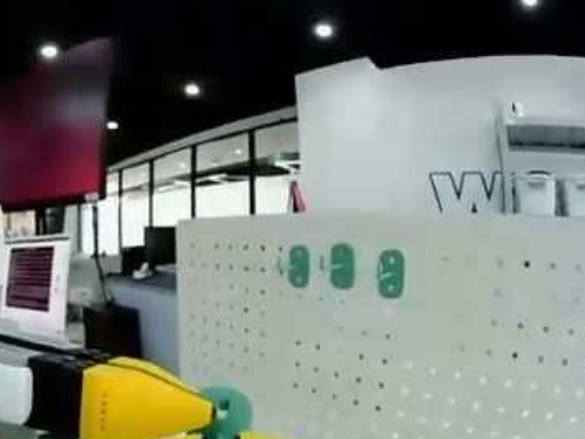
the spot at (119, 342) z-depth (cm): 218.6
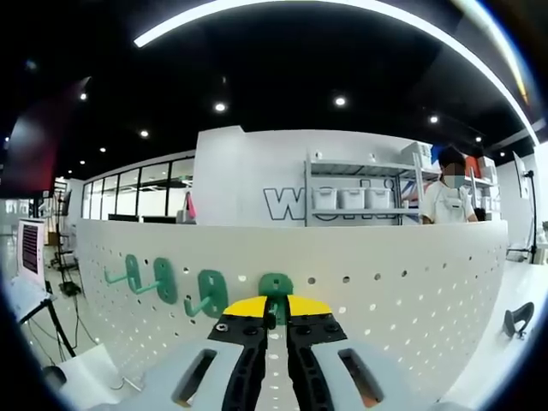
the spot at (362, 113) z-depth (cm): 238.8
